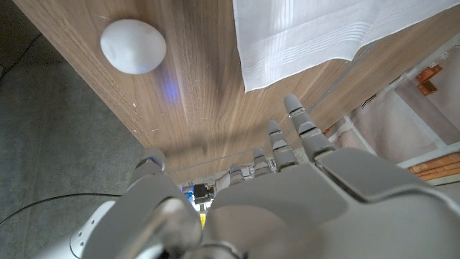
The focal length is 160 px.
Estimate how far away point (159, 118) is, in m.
0.305
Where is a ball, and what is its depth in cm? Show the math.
Position in the image: (133, 44)
Edges: (117, 69), (147, 24)
Span in the image = sqrt((147 - 117)^2 + (69 - 24)^2) = 54 px
Real span ≈ 4.9 cm
Depth = focal length * real span / span in the image = 160 * 4.9 / 54 = 14.5 cm
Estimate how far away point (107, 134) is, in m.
0.860
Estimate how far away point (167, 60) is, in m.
0.205
